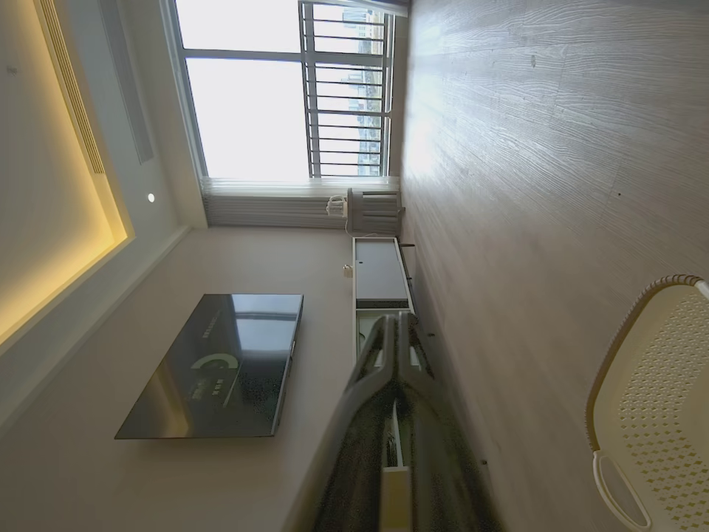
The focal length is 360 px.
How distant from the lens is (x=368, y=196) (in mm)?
3646

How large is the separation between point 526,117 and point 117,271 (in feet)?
11.525

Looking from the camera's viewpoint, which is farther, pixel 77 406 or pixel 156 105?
pixel 156 105

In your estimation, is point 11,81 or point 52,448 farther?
point 11,81

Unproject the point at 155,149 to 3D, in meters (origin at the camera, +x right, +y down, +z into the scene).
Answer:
(-2.084, -1.227, 4.040)

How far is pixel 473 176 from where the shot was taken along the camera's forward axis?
58.07 inches

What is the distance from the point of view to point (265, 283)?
10.505 ft

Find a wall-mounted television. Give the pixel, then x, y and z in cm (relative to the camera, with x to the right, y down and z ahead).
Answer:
(218,366), at (-81.3, 60.5, 229.0)

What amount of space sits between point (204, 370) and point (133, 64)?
10.603 ft

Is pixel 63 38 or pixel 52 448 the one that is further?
pixel 63 38

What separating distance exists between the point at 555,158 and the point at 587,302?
0.363 metres

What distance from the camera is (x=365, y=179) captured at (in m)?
4.038

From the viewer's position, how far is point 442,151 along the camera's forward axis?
201.7cm

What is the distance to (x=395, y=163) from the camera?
389.8 cm

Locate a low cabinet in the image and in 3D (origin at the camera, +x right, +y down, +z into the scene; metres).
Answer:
(377, 274), at (0.153, 0.058, 2.425)

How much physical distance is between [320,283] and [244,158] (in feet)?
6.845

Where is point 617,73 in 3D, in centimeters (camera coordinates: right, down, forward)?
(48.9, -36.0, 61.9)

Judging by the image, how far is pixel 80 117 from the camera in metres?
3.066

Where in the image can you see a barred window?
(277,97)

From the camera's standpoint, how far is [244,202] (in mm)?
4121
